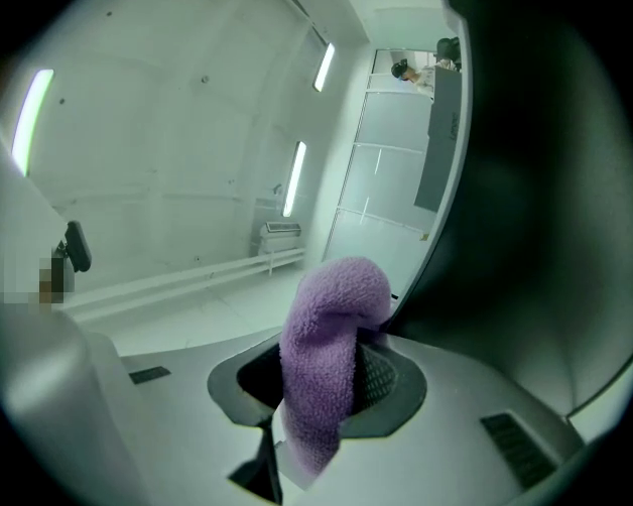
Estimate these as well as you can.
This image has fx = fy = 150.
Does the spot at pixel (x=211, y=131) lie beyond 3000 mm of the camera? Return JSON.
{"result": false}
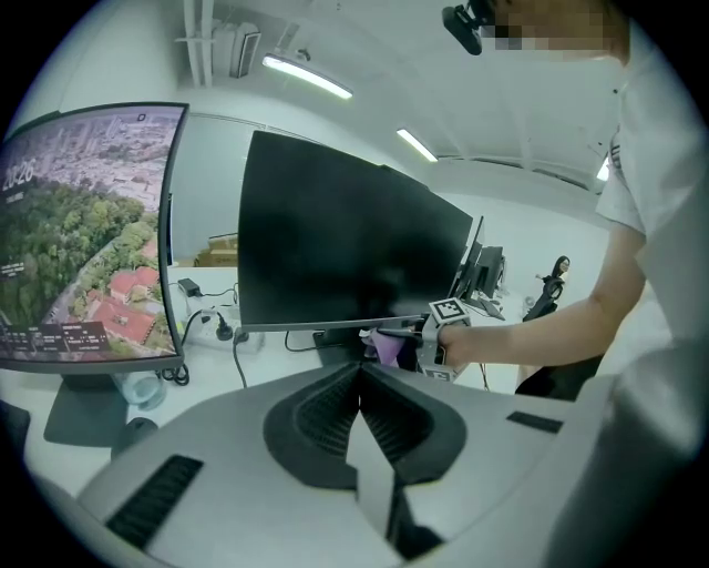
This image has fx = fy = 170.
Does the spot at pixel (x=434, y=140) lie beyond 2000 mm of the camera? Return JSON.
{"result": true}
